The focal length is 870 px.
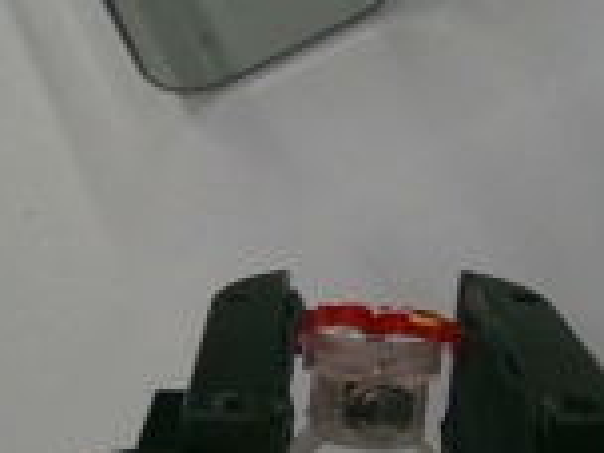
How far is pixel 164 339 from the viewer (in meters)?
0.164

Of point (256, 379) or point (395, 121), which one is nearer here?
point (256, 379)

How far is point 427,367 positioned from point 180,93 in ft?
0.376

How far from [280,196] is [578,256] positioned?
0.058 meters

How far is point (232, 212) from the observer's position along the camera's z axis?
0.568 feet

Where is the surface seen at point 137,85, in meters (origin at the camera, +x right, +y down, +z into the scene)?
(-0.036, -0.030, 0.188)

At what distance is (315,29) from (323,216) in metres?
0.042

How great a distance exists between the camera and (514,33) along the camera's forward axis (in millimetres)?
184

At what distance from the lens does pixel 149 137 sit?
182 mm

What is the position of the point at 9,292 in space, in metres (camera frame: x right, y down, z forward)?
(-0.058, 0.013, 0.171)

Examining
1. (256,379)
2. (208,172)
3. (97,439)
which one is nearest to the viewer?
(256,379)

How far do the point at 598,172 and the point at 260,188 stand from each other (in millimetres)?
66

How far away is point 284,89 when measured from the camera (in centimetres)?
18.4

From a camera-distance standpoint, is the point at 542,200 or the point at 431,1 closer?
the point at 542,200

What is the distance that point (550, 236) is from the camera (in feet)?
0.543

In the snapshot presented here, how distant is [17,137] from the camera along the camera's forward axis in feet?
0.608

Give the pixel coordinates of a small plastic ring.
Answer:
[367,415]

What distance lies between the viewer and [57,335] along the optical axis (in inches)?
6.53
